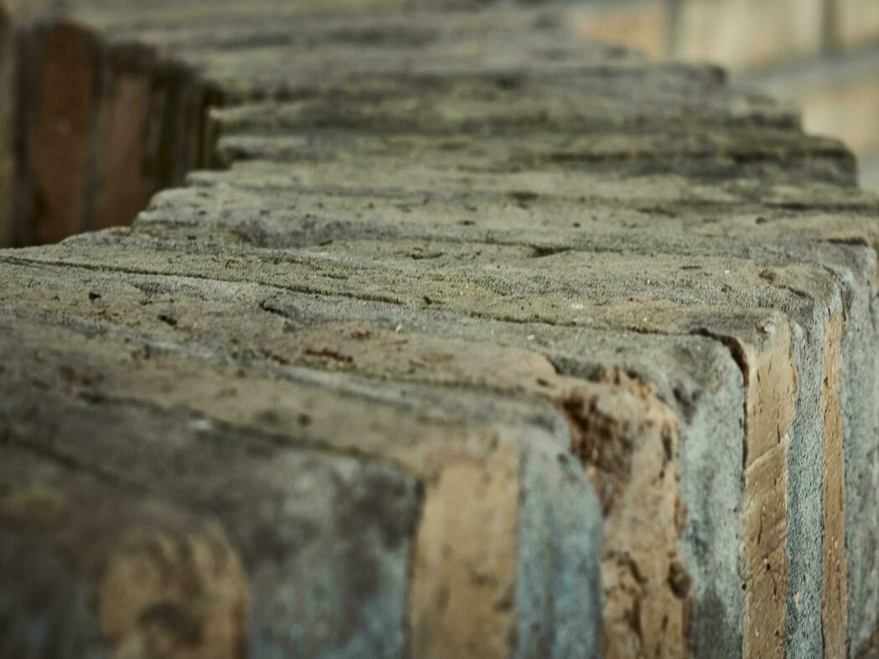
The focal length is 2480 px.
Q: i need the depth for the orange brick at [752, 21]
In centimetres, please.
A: Roughly 270.5 centimetres from the viewpoint.
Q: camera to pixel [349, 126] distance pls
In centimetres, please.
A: The camera is 174.8 centimetres from pixel [349, 126].
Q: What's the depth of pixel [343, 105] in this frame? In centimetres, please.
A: Somewhere near 177.4 centimetres.
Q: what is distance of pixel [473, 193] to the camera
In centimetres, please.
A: I'd say 162.4 centimetres.
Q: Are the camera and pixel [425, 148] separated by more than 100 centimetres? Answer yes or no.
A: yes
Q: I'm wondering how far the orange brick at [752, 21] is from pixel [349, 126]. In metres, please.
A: Close to 1.027 metres.
